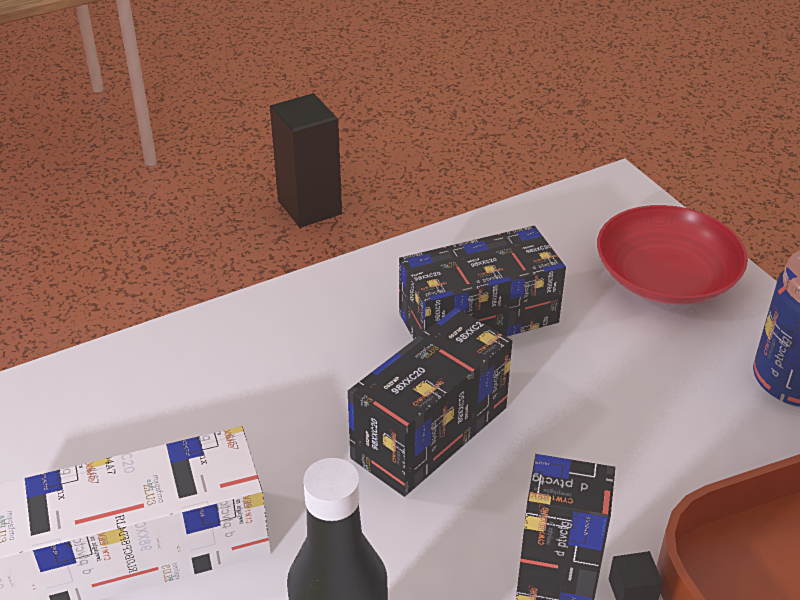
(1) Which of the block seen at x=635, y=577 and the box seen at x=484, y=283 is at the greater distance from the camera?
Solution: the box
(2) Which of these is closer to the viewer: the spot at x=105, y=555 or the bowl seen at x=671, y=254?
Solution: the spot at x=105, y=555
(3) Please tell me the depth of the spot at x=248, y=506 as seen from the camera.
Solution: ~81.3 cm
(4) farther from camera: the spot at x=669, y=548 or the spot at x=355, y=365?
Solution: the spot at x=355, y=365
